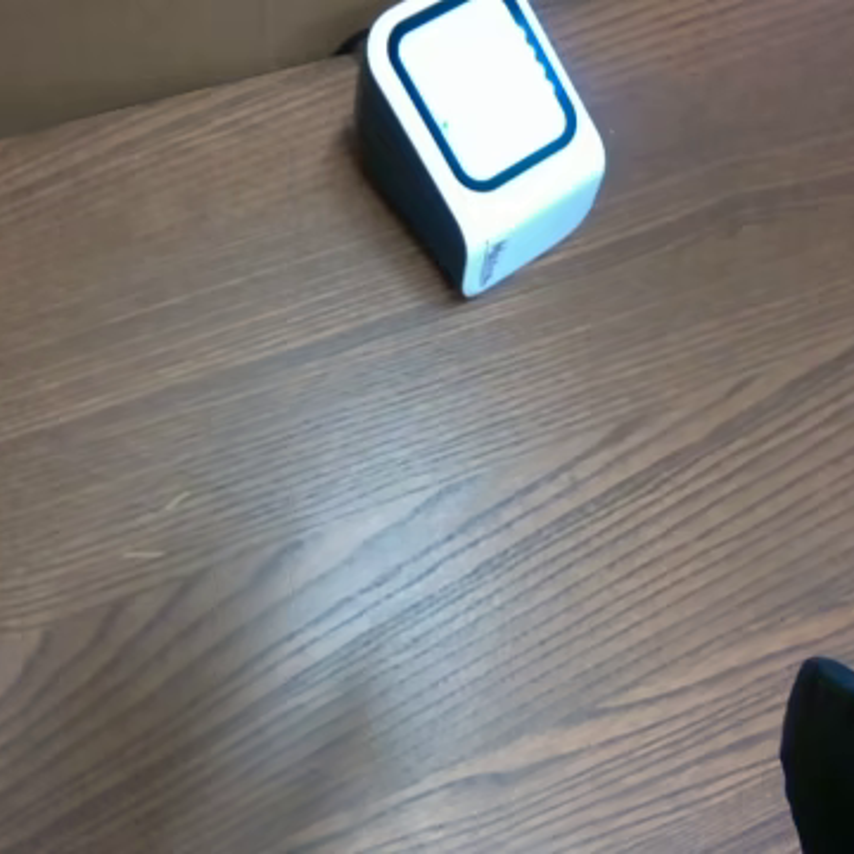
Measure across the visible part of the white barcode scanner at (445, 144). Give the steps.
Physical size ≈ 10.5 cm
Opposite edges: (376, 183), (568, 78)
Apparent size = √((568 - 376)² + (183 - 78)²) = 219 px
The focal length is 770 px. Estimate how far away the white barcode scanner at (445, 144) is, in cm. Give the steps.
Depth = focal length · physical size / apparent size = 770 · 10.5 / 219 = 36.9 cm
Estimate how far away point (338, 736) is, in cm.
34.2
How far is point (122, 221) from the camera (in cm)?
40.3
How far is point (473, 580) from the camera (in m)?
0.368
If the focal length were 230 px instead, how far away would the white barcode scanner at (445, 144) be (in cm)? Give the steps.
Depth = focal length · physical size / apparent size = 230 · 10.5 / 219 = 11.0 cm
